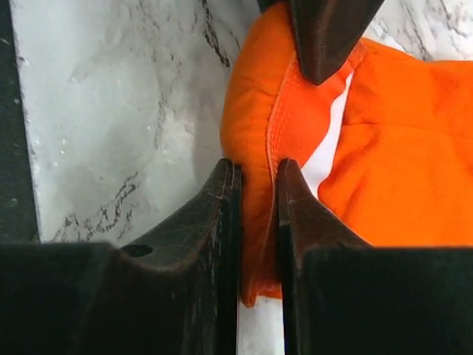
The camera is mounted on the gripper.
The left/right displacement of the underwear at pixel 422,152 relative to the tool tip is 6.5 cm right.
